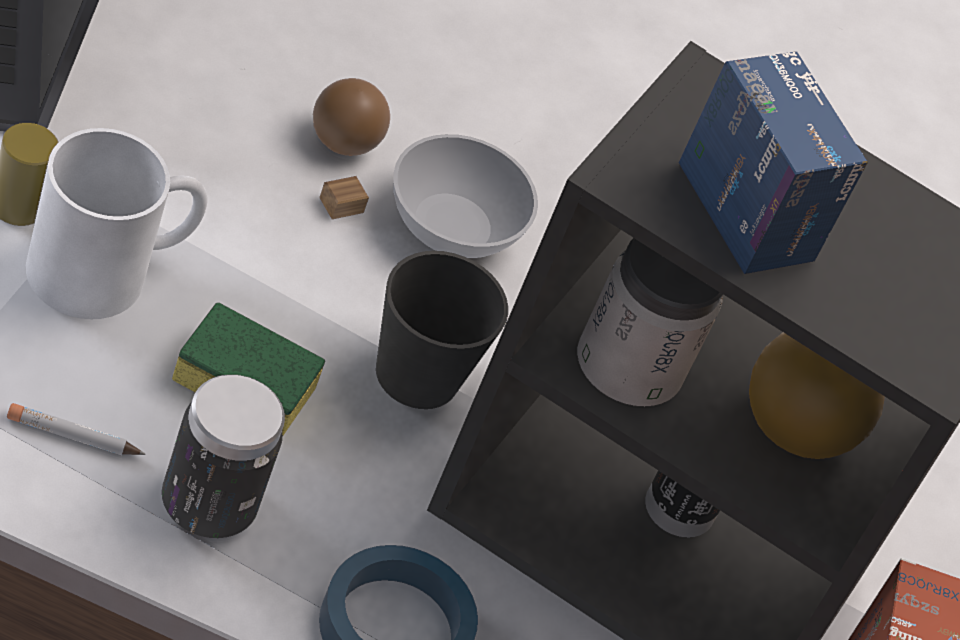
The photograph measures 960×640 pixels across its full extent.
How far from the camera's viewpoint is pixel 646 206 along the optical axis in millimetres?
1672

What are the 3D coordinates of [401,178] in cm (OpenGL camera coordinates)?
(-5.7, 10.2, -206.7)

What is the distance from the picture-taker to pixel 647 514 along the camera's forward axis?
194.6cm

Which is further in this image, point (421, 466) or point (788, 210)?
point (421, 466)

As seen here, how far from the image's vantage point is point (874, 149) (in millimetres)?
2261

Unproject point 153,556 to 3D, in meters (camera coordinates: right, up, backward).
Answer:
(-0.209, -0.151, -1.832)

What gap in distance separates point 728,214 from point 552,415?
0.356 m

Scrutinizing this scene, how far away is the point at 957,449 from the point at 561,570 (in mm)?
352

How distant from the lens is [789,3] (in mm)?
2348

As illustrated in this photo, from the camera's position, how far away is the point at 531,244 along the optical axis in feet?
6.877

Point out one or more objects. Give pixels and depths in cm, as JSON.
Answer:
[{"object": "box", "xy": [771, 161], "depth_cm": 161.2}, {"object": "mug", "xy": [97, 247], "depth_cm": 188.5}]

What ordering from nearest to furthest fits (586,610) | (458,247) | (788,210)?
1. (788,210)
2. (586,610)
3. (458,247)

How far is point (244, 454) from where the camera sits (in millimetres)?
1783

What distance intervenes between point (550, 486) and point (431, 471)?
0.267ft

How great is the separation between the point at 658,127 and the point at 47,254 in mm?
446

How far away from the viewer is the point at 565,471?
6.400 ft

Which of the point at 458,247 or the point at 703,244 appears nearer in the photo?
the point at 703,244

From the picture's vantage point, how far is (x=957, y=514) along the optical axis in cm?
203.7
